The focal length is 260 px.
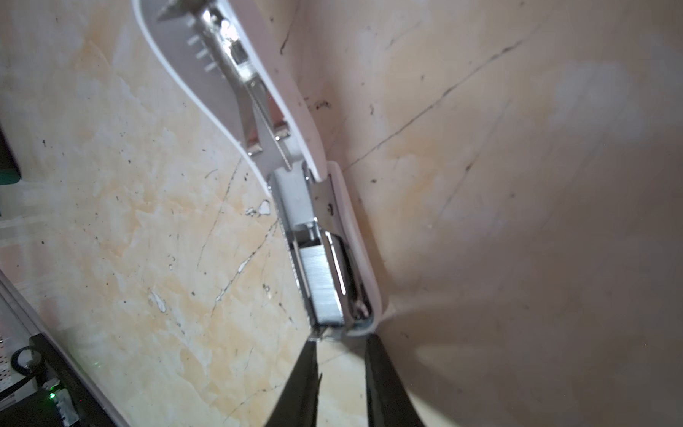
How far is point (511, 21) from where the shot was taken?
6.2 cm

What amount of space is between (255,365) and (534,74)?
6.23 inches

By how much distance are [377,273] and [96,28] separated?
202 millimetres

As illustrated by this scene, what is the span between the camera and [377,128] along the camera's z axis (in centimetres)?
8.2

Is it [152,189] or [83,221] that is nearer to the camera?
[152,189]

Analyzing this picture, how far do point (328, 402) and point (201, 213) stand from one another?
0.104 meters

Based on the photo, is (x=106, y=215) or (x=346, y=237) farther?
(x=106, y=215)

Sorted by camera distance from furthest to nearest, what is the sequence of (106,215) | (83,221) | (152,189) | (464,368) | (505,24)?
1. (83,221)
2. (106,215)
3. (152,189)
4. (464,368)
5. (505,24)

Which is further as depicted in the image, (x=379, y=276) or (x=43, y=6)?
(x=43, y=6)

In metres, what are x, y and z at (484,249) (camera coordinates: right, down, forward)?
(0.041, 0.010, 0.074)

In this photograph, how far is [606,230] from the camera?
6.2 cm

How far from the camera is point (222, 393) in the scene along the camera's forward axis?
15.4cm

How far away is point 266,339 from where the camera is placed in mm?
127

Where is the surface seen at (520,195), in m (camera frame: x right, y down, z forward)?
(0.048, -0.005, 0.068)

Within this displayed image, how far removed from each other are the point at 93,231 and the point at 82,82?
10.2cm

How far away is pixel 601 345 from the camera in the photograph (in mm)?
66

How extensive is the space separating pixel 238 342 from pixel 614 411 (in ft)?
0.478

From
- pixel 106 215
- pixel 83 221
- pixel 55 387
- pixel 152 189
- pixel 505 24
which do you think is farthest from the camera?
pixel 55 387

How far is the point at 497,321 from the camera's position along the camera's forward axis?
7.6cm

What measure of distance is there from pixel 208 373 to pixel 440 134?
0.179 metres

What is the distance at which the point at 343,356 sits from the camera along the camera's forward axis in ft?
0.348

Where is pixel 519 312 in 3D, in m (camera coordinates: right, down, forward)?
(0.050, 0.026, 0.073)

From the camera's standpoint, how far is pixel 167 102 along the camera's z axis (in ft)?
0.418
